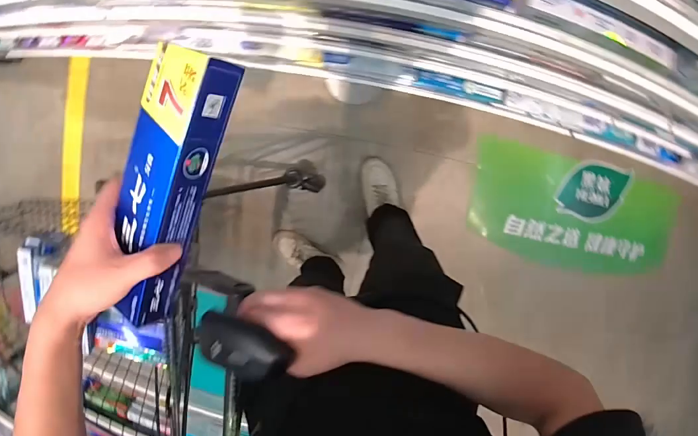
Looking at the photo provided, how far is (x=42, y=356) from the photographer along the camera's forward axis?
231 millimetres

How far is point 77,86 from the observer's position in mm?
1253

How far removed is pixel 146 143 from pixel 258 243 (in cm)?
117.9

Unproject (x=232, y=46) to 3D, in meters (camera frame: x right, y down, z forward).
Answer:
(-0.288, -0.447, 0.958)

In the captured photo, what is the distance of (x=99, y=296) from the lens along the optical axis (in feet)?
0.849

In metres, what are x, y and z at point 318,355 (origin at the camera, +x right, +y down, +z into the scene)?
(-0.024, 0.127, 0.362)

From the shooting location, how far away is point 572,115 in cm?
97.9

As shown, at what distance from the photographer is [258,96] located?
1.338 m

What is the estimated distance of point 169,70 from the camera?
25.1cm

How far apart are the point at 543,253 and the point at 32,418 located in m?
1.561

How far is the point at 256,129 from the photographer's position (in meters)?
1.356

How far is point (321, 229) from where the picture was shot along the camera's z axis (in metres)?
1.368

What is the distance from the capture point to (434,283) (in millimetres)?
592

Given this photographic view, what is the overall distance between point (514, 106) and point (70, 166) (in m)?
1.597

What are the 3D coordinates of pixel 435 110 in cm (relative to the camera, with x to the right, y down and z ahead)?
(29.0, -34.2, 127.3)
